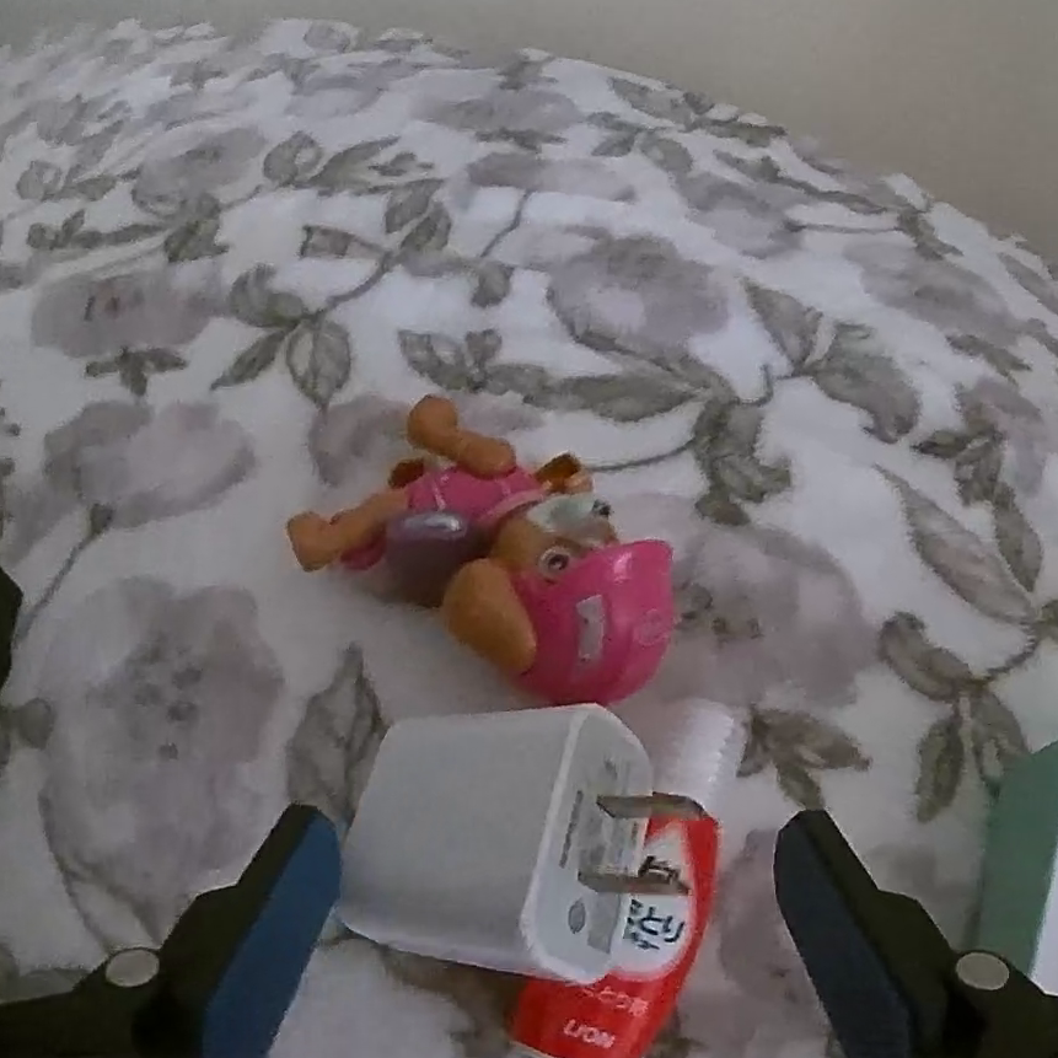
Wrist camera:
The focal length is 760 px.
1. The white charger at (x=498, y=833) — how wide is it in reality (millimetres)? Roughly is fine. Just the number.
46
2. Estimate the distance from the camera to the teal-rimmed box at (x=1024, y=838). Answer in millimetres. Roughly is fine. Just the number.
128
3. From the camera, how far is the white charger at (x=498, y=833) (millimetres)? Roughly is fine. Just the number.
104
